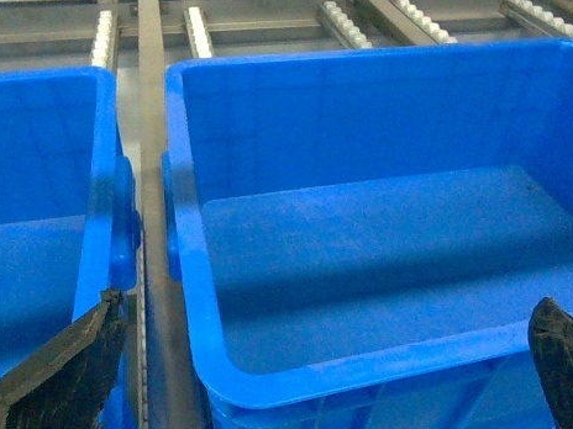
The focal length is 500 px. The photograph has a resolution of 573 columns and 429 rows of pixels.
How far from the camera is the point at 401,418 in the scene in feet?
0.851

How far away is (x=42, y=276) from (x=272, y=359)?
0.223m

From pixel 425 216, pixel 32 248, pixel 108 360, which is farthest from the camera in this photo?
pixel 425 216

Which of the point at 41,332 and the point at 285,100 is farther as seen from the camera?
the point at 285,100

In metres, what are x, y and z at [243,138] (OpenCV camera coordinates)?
(-0.042, -0.074, 0.486)

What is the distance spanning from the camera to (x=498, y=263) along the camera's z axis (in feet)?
1.627

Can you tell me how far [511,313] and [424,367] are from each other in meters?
0.278

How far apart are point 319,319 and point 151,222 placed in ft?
0.614

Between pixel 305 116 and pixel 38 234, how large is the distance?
0.937 feet

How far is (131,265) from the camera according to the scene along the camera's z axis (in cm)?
29.9

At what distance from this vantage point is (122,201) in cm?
31.7

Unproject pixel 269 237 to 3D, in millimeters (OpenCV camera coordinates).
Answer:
(-17, 24, 500)

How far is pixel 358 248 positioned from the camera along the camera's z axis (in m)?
0.498

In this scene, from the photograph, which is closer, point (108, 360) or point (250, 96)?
point (108, 360)

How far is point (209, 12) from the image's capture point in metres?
0.996

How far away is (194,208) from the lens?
0.295 metres

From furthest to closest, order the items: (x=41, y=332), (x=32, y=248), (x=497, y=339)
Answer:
(x=32, y=248)
(x=41, y=332)
(x=497, y=339)

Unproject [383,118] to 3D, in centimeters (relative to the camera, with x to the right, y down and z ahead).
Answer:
(10.0, -9.9, 51.1)

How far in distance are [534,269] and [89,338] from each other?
49.6cm

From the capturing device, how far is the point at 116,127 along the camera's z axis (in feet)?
1.188

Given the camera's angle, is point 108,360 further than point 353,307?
No

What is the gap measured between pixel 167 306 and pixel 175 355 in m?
0.049

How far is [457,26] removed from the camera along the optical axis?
106.5 cm
